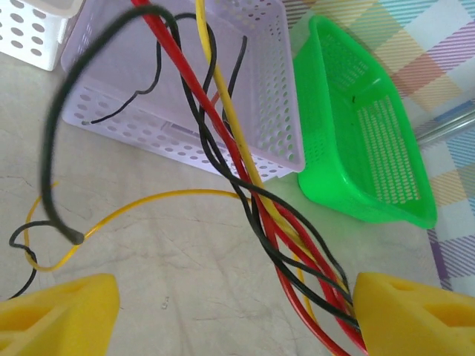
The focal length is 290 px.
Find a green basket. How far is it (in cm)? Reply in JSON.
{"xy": [365, 170], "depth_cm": 57.9}
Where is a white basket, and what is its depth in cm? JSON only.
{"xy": [157, 124], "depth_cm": 26.3}
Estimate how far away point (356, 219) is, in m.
0.506
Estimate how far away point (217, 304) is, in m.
0.296
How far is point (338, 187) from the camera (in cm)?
37.5
